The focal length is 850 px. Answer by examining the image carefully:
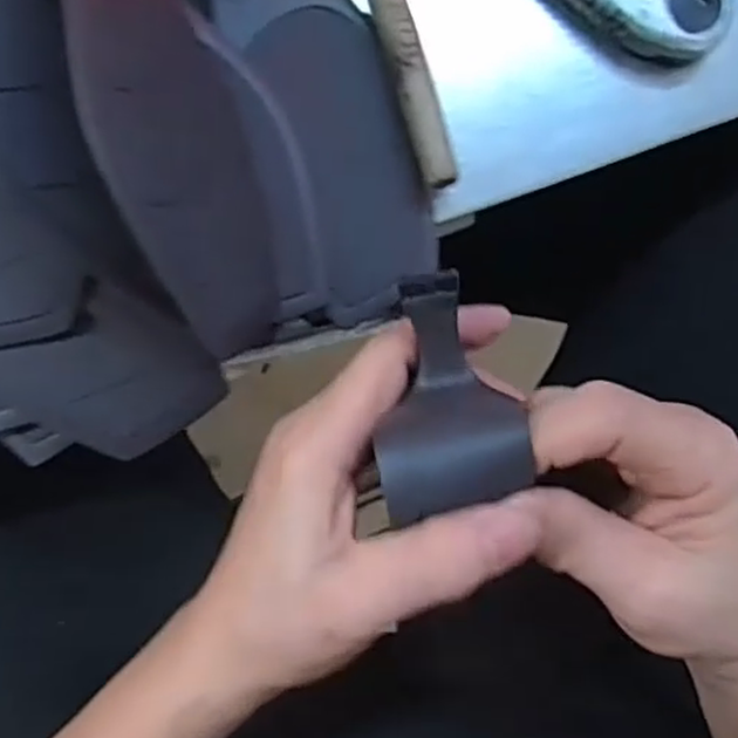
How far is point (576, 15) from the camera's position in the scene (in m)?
0.349

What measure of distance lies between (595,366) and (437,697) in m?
0.241

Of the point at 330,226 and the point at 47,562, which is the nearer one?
the point at 330,226

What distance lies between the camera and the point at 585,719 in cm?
34.6

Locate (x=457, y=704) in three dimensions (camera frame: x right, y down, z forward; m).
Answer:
(0.037, 0.138, 0.341)

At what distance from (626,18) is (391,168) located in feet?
0.360

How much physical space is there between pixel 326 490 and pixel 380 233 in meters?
0.123

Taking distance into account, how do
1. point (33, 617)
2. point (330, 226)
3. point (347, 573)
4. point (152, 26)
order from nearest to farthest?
point (347, 573) → point (152, 26) → point (330, 226) → point (33, 617)

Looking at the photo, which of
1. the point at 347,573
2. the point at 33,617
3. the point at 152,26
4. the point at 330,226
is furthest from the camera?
the point at 33,617

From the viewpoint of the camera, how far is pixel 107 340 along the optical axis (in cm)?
31.6

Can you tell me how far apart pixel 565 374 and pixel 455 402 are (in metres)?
0.253

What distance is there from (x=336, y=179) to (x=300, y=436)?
116mm

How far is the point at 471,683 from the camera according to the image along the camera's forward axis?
347mm

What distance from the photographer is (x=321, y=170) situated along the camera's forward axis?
335 mm

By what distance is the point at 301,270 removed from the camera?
32.9cm

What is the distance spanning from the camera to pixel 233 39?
1.066ft

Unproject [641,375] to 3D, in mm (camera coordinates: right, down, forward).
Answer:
(164, 4, 496)

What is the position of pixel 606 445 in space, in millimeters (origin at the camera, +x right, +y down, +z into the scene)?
(68, 22, 236)

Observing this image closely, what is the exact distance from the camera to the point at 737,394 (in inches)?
18.66

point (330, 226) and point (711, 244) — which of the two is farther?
point (711, 244)

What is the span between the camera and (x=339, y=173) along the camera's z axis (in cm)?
33.7

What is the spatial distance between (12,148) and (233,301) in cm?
8.1
